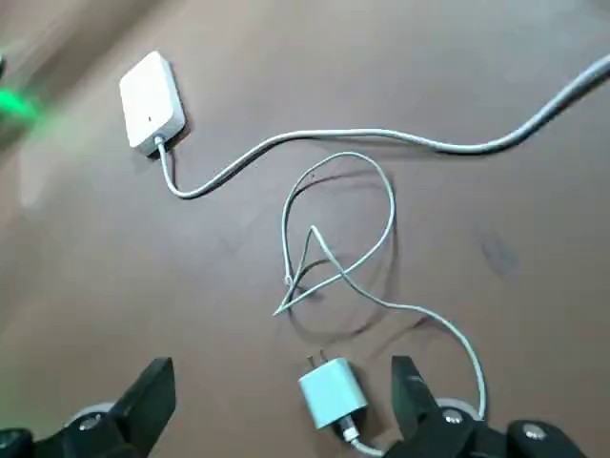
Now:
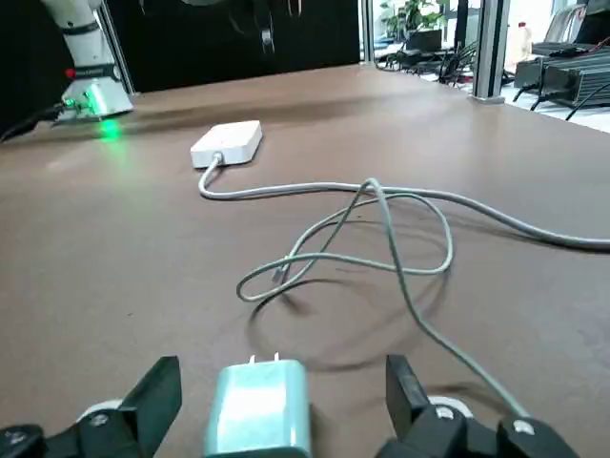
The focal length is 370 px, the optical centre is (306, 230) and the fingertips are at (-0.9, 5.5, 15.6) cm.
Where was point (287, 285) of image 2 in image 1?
[297, 277]
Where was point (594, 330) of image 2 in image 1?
[493, 248]
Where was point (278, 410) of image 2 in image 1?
[342, 392]
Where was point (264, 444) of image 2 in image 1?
[345, 412]
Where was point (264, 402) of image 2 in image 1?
[333, 391]
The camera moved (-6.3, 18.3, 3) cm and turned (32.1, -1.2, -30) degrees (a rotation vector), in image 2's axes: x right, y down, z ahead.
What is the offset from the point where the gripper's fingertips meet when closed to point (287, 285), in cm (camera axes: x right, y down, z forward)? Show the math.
Same point in image 1: (297, 277)
Lens distortion: small
With the camera's turn undone = (297, 277) rotated by (-32.1, 1.2, 30) degrees = (211, 507)
Parallax in y = 507 − 285 = 222 px
Pixels from centre = 507 − 230 = 277 px
Depth = (focal length × move down − pixels from centre × move ahead) / parallax = (370 × 18.3 − 277 × 3) / 222 = (6771 − 831) / 222 = 5940 / 222 = 26.8 cm
Right of the camera = (x − centre x) × depth / focal length = (287 − 306) × 26.8 / 370 = -1.4 cm
Down from the camera = (y − centre y) × depth / focal length = (285 − 230) × 26.8 / 370 = 4.0 cm
Offset = (right, down, depth) − fingertips = (-1.4, 4.0, 26.8) − (-0.9, 5.5, 15.6) = (-0.5, -1.5, 11.2) cm
Between the fingers? no
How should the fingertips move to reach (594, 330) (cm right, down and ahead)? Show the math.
Same point in image 1: (493, 248)
Lens distortion: small
With the camera's turn undone = (493, 248) rotated by (-32.1, 1.2, 30) degrees = (453, 619)
Parallax in y = 619 − 330 = 289 px
Pixels from centre = 619 − 230 = 389 px
Depth = (focal length × move down − pixels from centre × move ahead) / parallax = (370 × 18.3 − 389 × 3) / 289 = (6771 − 1167) / 289 = 5604 / 289 = 19.4 cm
Right of the camera ≈ 15.3 cm
Down from the camera ≈ 5.3 cm
Offset = (right, down, depth) − fingertips = (15.3, 5.3, 19.4) − (-0.9, 5.5, 15.6) = (16.2, -0.2, 3.8) cm
Between the fingers? no
